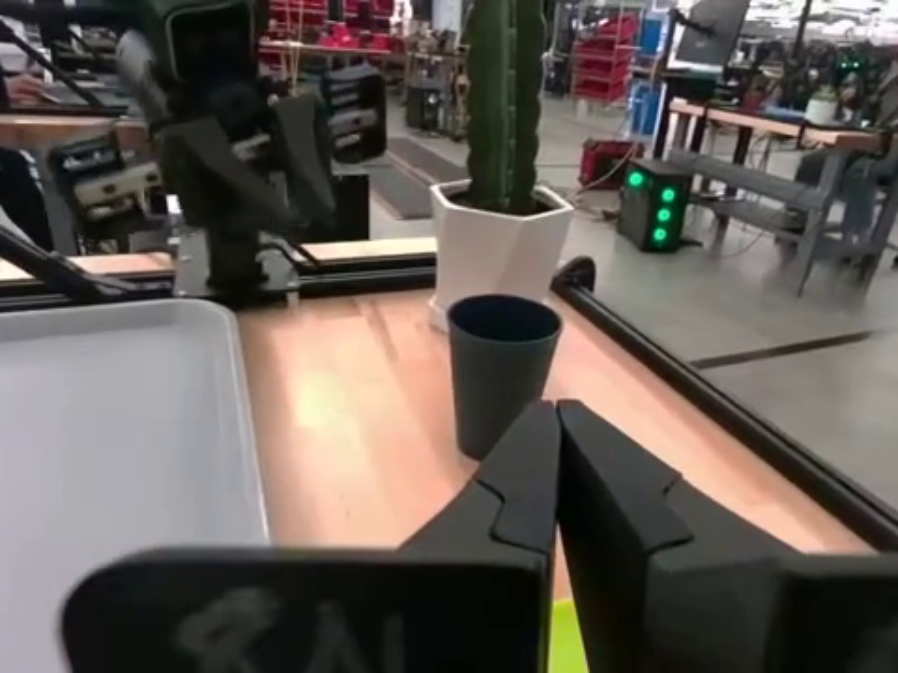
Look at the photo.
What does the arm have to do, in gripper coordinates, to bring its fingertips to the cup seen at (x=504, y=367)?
Left by 0.2 inches; down by 4.2 inches; forward by 11.0 inches.
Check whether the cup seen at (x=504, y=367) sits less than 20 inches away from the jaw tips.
Yes.
